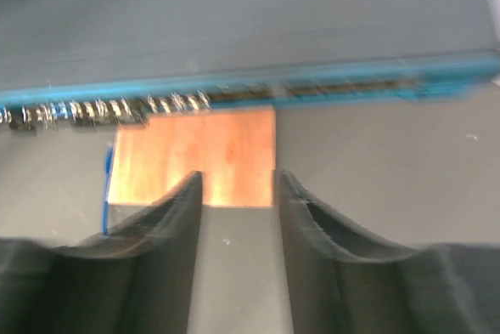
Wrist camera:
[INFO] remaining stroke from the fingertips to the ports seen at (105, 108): 1.4 inches
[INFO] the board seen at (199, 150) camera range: 17.8 inches
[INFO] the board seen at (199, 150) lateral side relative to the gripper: left
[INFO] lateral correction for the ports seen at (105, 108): 2.7 inches left
